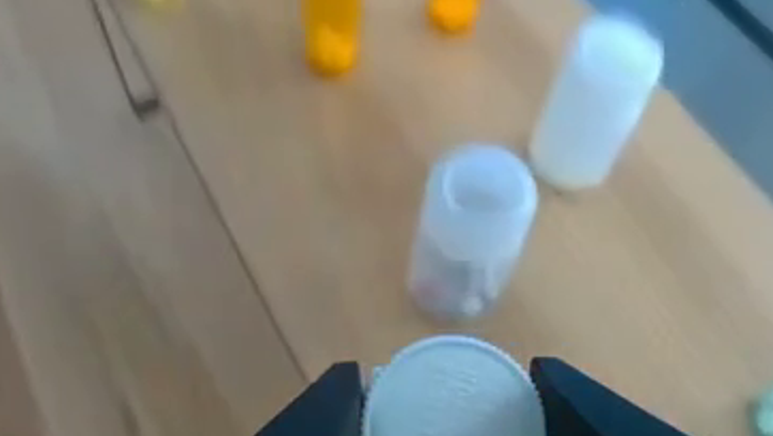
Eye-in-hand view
how long the white bottle at (613, 67) is? (in metres) Return JSON.
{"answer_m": 0.065}
Can you tell whether the white bottle at (613, 67) is broader than 0.068 m? Return JSON.
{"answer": false}
Pick the farther one: the white bottle at (613, 67) or the white cap at (451, 409). Return JSON.
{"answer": "white bottle"}
Using depth, how far is the white cap at (451, 409) from the white bottle at (613, 67)? (in metres) Return JSON.
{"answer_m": 0.168}
